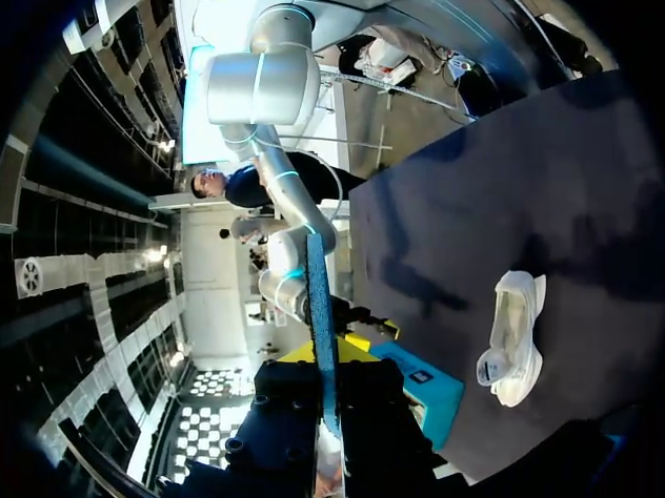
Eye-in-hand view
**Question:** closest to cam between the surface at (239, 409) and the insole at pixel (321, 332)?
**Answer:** insole at pixel (321, 332)

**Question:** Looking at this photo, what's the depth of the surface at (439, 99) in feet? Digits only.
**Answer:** 4.1

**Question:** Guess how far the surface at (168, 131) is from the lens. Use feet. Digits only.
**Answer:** 17.0

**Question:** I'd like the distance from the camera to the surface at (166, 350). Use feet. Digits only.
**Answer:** 17.0

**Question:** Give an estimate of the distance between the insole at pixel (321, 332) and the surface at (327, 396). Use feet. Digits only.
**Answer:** 0.1

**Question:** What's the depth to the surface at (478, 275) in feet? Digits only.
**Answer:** 1.4

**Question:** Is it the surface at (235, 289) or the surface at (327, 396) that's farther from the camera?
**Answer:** surface at (235, 289)

